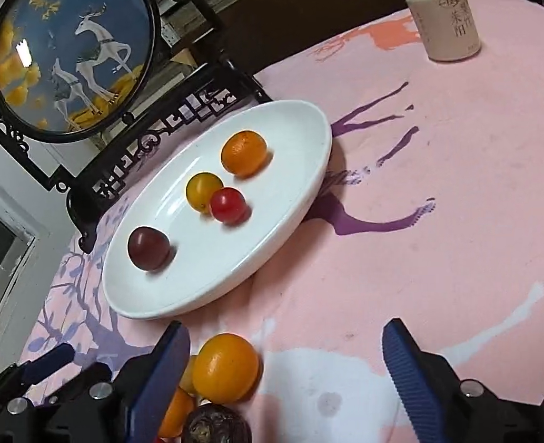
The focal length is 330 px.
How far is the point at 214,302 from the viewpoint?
0.229 m

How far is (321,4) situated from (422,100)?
88.6cm

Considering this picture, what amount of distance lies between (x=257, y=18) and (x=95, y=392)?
1.184 metres

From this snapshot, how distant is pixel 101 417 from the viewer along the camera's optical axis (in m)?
0.061

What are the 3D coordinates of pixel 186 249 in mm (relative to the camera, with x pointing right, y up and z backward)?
(-79, -25, -291)

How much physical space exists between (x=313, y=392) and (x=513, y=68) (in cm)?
30.8

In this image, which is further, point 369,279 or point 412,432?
point 369,279

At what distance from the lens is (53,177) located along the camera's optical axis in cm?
47.5

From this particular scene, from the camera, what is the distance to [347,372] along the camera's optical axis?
0.144m

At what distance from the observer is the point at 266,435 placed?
0.466 feet

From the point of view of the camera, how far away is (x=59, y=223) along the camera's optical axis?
1.223 m

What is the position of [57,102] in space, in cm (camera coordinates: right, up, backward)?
(-34.2, 19.2, -40.8)

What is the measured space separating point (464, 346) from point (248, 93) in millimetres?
458

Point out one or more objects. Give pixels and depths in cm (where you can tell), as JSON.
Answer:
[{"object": "black carved stand", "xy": [71, 49], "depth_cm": 37.3}, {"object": "pale drink can", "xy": [442, 19], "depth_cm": 23.7}, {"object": "white plate", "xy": [239, 255]}]

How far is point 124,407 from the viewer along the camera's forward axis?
0.067m

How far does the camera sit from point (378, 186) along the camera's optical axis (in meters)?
0.215

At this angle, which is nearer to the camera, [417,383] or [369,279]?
[417,383]

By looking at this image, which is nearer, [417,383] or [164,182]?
[417,383]
